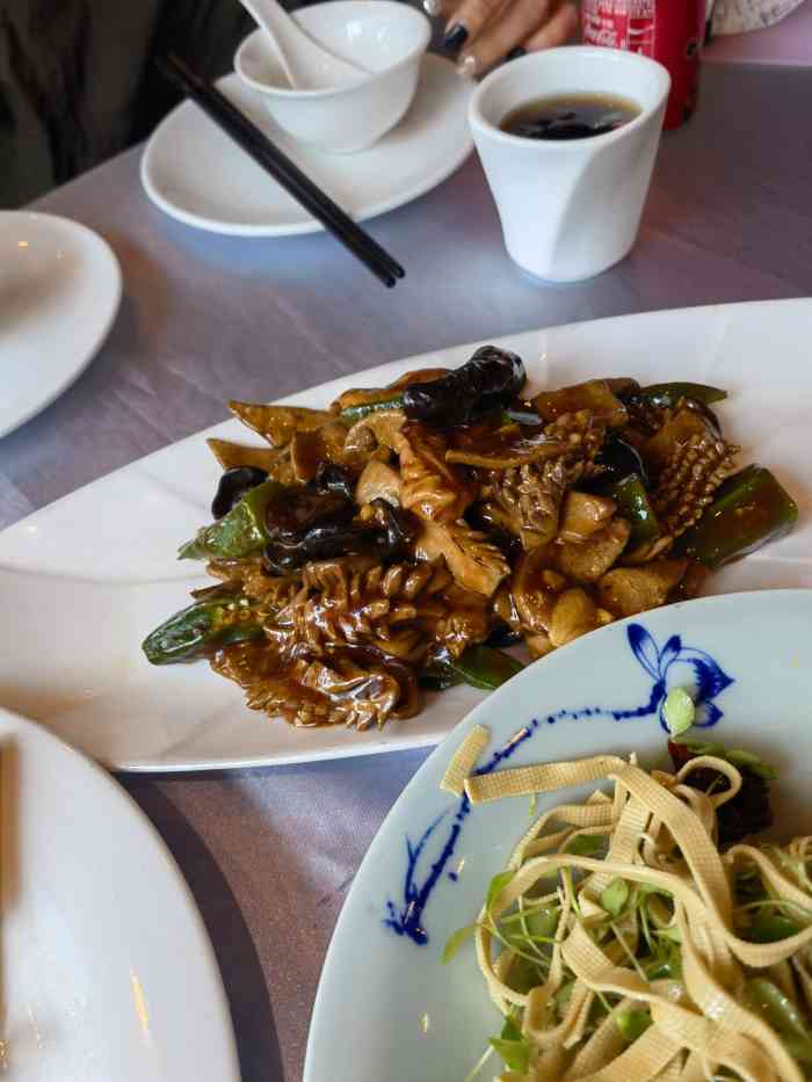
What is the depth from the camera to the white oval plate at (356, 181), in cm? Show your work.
Edges: (139, 169), (471, 133)
Physical span across the view ≈ 17.3 cm
Span in pixels = √((471 - 139)² + (169 - 133)²) = 334 px
Focal length ≈ 840 px
Distance = focal length · physical span / span in pixels = 840 · 17.3 / 334 = 43.5 cm
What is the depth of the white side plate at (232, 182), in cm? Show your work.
Edges: (139, 168), (471, 137)
Physical span across the view ≈ 17.3 cm
Span in pixels = √((471 - 139)² + (168 - 137)²) = 333 px
Distance = focal length · physical span / span in pixels = 840 · 17.3 / 333 = 43.6 cm
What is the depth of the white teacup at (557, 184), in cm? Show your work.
Edges: (569, 46), (569, 282)
Physical span across the view ≈ 10.0 cm
Span in pixels = 282 - 46 = 236 px
Distance = focal length · physical span / span in pixels = 840 · 10.0 / 236 = 35.6 cm
